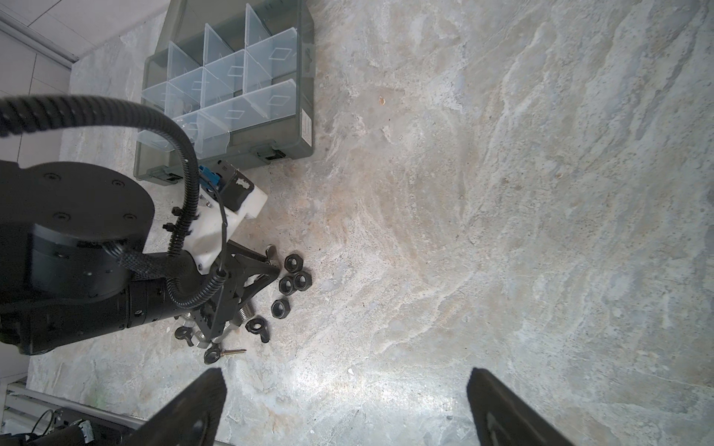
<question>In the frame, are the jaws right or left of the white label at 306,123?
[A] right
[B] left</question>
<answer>A</answer>
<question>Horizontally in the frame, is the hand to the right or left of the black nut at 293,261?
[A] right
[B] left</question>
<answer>A</answer>
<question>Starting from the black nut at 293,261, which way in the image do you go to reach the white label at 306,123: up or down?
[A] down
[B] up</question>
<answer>B</answer>
